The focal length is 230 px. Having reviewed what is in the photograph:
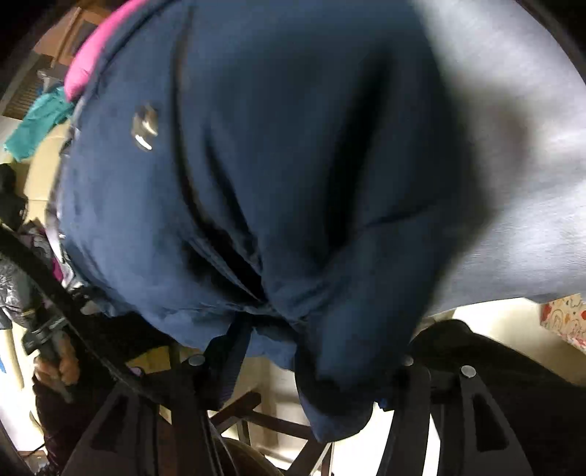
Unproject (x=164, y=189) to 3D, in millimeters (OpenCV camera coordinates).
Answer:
(-52, -27, 75)

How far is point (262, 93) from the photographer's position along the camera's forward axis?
0.155ft

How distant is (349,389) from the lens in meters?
0.07

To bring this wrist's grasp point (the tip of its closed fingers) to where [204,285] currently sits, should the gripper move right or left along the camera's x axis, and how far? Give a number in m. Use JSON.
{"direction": "left", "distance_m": 0.041}

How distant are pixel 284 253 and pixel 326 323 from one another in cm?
2.8

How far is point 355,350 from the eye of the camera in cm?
7.0

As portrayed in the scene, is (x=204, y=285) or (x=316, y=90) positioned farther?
(x=204, y=285)

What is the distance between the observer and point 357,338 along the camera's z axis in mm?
69

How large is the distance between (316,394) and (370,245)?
62mm

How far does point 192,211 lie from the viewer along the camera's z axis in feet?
0.26

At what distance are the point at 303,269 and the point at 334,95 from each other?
53 millimetres

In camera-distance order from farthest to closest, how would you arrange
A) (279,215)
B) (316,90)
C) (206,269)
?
(206,269)
(279,215)
(316,90)

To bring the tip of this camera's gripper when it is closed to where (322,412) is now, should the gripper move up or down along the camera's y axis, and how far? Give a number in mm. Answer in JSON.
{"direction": "down", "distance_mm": 24}

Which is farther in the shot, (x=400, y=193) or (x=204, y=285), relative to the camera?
(x=204, y=285)

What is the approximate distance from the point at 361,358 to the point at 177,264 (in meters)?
0.08

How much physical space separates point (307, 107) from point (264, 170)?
22 millimetres

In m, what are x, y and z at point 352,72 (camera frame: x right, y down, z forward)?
(0.014, -0.045, 0.040)

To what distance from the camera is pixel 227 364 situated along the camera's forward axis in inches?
3.05

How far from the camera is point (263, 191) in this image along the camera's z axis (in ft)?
0.21

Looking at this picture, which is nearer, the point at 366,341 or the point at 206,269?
the point at 366,341

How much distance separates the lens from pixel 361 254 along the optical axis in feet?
0.21

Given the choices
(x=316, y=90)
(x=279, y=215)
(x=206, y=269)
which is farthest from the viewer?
(x=206, y=269)

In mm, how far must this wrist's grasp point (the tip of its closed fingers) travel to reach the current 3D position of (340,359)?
57

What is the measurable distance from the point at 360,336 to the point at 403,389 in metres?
0.03

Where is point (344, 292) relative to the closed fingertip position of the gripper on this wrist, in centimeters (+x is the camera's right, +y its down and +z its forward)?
(1.4, -2.6, -6.0)

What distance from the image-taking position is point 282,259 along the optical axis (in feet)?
0.24

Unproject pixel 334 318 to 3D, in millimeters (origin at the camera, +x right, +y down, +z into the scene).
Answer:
(13, 21, 73)
